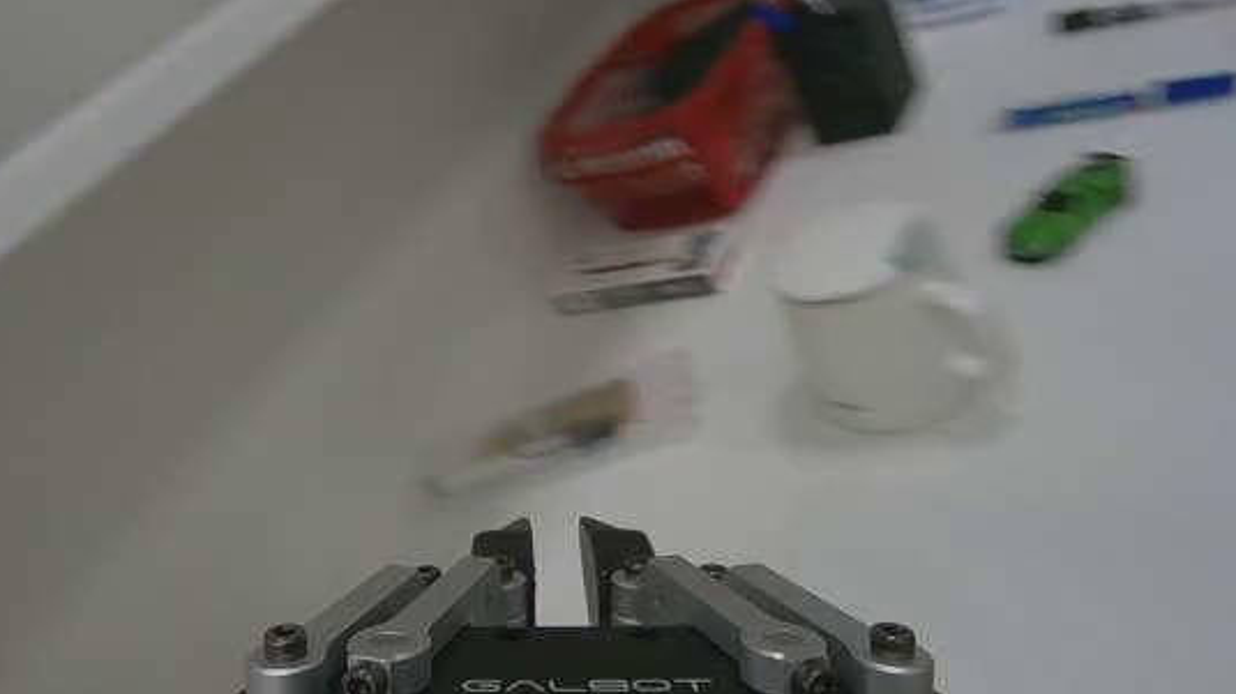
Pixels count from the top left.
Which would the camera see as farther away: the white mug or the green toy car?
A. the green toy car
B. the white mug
A
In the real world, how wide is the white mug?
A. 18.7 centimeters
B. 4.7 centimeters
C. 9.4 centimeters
C
